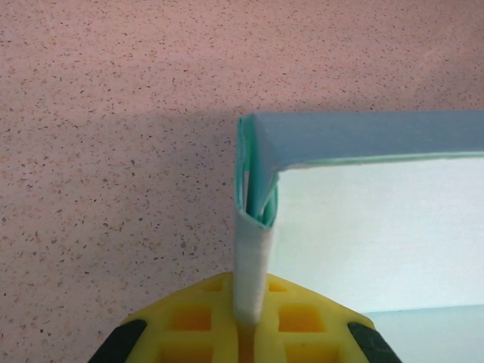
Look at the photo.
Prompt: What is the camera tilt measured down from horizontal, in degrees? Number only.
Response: 61

